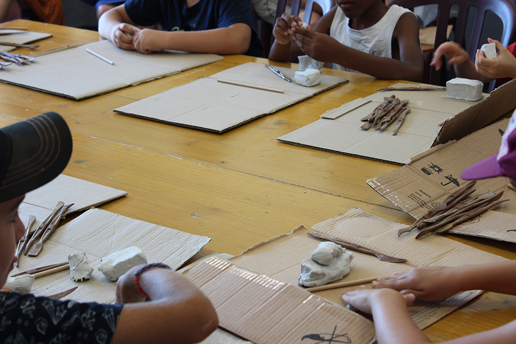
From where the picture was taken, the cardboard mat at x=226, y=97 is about 198.4 centimetres away.
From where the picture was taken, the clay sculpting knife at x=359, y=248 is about 124.0 centimetres away.
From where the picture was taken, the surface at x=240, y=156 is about 161.4 centimetres away.
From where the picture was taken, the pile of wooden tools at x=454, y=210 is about 133.6 centimetres away.
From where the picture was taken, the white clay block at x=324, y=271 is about 115.6 centimetres away.
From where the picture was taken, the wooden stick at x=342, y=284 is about 116.0 centimetres away.
